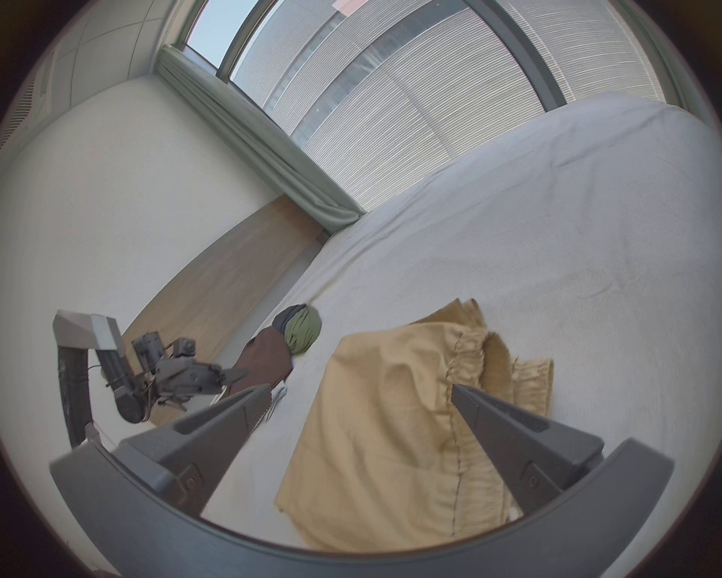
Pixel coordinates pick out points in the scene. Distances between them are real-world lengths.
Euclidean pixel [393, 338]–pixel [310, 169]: 124 centimetres
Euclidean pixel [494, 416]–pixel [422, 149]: 123 centimetres
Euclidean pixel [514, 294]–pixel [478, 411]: 16 centimetres
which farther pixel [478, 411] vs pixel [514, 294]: Pixel [514, 294]
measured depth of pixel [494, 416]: 5 centimetres
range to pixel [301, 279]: 98 centimetres
